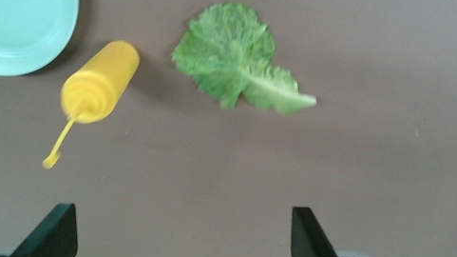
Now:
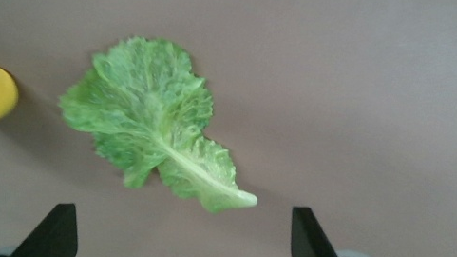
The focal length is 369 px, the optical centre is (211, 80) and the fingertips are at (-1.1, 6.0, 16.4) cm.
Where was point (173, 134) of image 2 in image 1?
[250, 67]
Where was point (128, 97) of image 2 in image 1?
[216, 46]
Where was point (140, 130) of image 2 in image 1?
[228, 68]
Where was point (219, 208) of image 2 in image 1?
[290, 111]
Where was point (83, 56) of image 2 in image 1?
[181, 23]
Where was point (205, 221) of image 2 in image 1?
[280, 123]
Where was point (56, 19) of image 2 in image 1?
[158, 1]
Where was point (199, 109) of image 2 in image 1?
[265, 47]
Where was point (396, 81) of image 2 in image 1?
[405, 3]
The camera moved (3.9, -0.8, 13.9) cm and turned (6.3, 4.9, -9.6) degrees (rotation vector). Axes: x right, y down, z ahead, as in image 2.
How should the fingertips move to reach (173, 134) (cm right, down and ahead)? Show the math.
Match in image 1: (250, 67)
Lens distortion: small
Corrected for the turn = (250, 67) rotated by (-6.3, -4.9, 9.6) degrees = (217, 111)
Disparity in x = 217 − 173 = 44 px
Pixels from centre = 217 − 211 = 6 px
Depth = (focal length × move right − pixels from centre × move ahead) / disparity = (369 × 3.9 − 6 × 13.9) / 44 = (1439.1 − 83.4) / 44 = 1355.7 / 44 = 30.8 cm
Right of the camera = (x − centre x) × depth / focal length = (173 − 211) × 30.8 / 369 = -3.2 cm
Down from the camera = (y − centre y) × depth / focal length = (134 − 80) × 30.8 / 369 = 4.5 cm
From the fingertips = (right, down, depth) − fingertips = (-3.2, 4.5, 30.8) − (-1.1, 6.0, 16.4) = (-2.1, -1.5, 14.4) cm
Between the fingers? no
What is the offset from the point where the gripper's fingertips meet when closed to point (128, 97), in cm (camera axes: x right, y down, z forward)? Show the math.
Match in image 1: (216, 46)
Lens distortion: small
Corrected for the turn = (216, 46) rotated by (-6.3, -4.9, 9.6) degrees = (187, 85)
Disparity in x = 187 − 128 = 59 px
Pixels from centre = 187 − 211 = -24 px
Depth = (focal length × move right − pixels from centre × move ahead) / disparity = (369 × 3.9 − (-24) × 13.9) / 59 = (1439.1 − (-333.6)) / 59 = 1772.7 / 59 = 30.0 cm
Right of the camera = (x − centre x) × depth / focal length = (128 − 211) × 30.0 / 369 = -6.7 cm
Down from the camera = (y − centre y) × depth / focal length = (97 − 80) × 30.0 / 369 = 1.4 cm
From the fingertips = (right, down, depth) − fingertips = (-6.7, 1.4, 30.0) − (-1.1, 6.0, 16.4) = (-5.6, -4.6, 13.6) cm
Between the fingers? no
